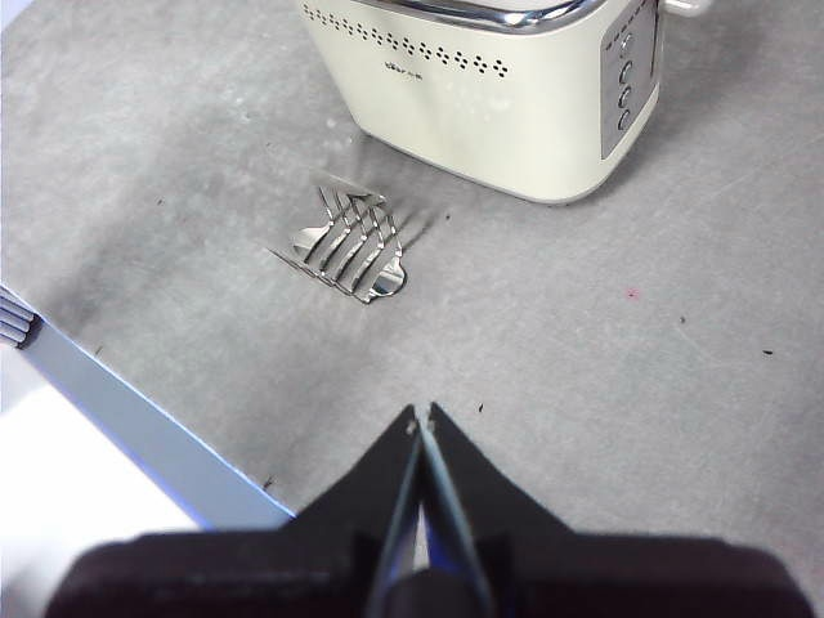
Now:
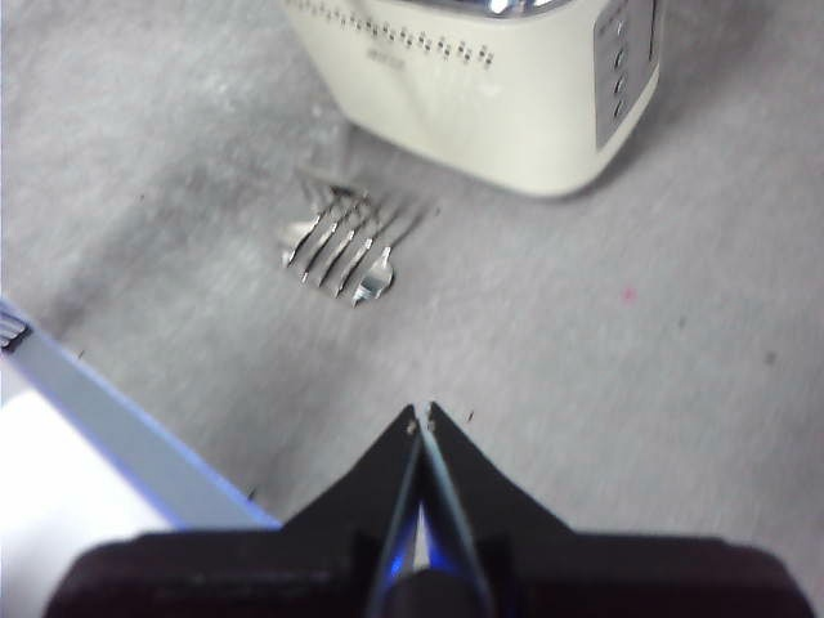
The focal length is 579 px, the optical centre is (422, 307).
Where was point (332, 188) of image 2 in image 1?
[347, 194]
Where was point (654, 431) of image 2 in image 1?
[658, 422]
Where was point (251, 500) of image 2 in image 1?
[267, 488]
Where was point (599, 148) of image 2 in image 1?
[603, 158]
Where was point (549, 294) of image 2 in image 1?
[555, 293]
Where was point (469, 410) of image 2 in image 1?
[478, 402]
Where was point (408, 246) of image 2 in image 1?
[419, 249]
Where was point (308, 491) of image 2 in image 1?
[322, 480]
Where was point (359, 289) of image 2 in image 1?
[372, 288]
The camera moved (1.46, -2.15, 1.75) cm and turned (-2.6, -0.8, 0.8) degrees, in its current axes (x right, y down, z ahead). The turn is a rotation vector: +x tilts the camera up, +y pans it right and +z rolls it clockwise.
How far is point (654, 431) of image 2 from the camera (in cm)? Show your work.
In image 1: (658, 422)
Lens distortion: small
Without the rotation = (658, 422) rotated by (2.6, 0.8, -0.8) degrees = (667, 392)
Disparity in y = 392 − 431 = -39 px
Pixels from centre = 392 − 307 = 85 px
Depth = (focal length × move down − pixels from centre × move ahead) ÷ disparity = (579 × (-2.15) − 85 × 1.75) ÷ (-39) = (-1244.85 − 148.75) ÷ (-39) = -1393.6 ÷ (-39) = 35.7 cm
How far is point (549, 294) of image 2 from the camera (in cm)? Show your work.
In image 1: (555, 293)
Lens distortion: small
Without the rotation = (555, 293) rotated by (2.6, 0.8, -0.8) degrees = (563, 265)
Disparity in y = 265 − 294 = -29 px
Pixels from centre = 265 − 307 = -42 px
Depth = (focal length × move down − pixels from centre × move ahead) ÷ disparity = (579 × (-2.15) − (-42) × 1.75) ÷ (-29) = (-1244.85 − (-73.5)) ÷ (-29) = -1171.35 ÷ (-29) = 40.4 cm
